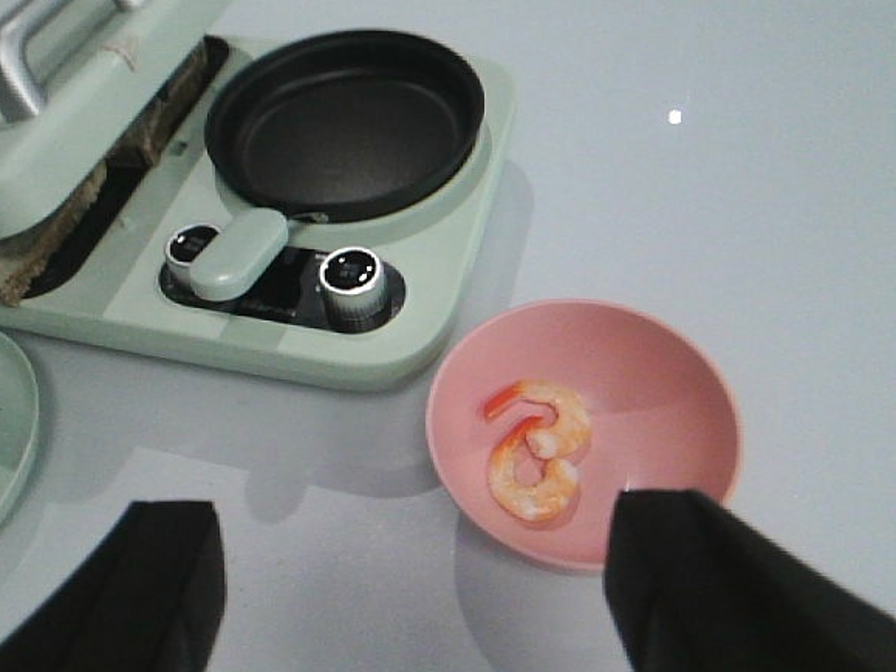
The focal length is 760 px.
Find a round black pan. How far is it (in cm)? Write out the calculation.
Pixel: (347, 124)
Edge pixels: (206, 125), (478, 125)
Span in pixels = 478 - 206 = 272 px
Real span ≈ 16.0 cm
Depth = focal length × real span / span in pixels = 760 × 16.0 / 272 = 44.7 cm
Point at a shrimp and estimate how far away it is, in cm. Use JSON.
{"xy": [540, 500], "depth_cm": 35.2}
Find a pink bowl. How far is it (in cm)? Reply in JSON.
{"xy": [660, 406], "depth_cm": 36.6}
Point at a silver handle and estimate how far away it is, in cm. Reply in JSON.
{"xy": [17, 93], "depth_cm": 36.2}
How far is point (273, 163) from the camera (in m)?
0.45
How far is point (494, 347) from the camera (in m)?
0.37
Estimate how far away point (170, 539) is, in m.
0.09
